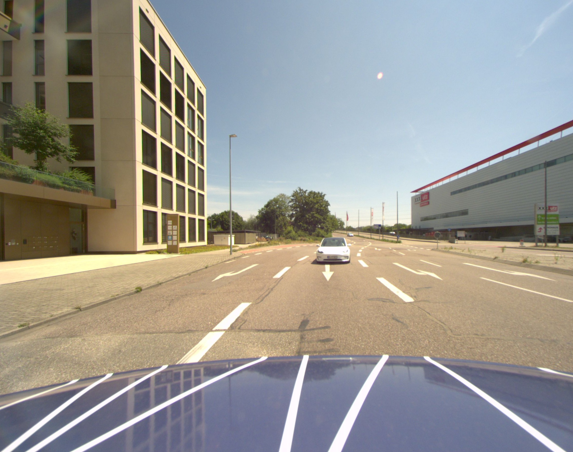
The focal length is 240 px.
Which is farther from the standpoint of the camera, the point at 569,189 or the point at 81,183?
the point at 569,189

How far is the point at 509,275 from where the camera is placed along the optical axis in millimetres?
8413

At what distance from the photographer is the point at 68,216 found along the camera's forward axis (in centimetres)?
1972

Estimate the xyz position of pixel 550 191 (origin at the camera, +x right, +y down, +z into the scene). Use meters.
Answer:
(72.77, -9.44, 58.87)

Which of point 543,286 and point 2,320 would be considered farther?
point 543,286

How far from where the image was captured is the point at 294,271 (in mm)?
10871

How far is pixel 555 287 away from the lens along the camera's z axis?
6211 mm

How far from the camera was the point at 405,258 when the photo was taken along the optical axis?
50.0 feet

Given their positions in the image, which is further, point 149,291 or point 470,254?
point 470,254

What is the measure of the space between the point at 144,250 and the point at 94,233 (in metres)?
3.93

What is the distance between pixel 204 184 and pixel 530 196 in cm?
9017

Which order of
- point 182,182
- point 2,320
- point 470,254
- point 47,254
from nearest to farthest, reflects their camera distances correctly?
point 2,320, point 470,254, point 47,254, point 182,182

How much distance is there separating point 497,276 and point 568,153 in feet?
268

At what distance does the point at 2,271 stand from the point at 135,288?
344 inches

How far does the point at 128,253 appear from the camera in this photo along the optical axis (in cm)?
2095

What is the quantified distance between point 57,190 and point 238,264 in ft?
46.0

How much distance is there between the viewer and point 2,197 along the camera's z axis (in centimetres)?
1596

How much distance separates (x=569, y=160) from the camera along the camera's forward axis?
179 feet

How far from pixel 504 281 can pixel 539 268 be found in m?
3.78

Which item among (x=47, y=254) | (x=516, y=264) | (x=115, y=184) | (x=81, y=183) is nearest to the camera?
(x=516, y=264)

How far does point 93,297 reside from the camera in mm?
7421

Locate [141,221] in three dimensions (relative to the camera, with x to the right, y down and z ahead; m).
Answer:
(-12.33, -0.33, 21.50)

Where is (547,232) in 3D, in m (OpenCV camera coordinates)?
(35.20, 0.83, 28.56)
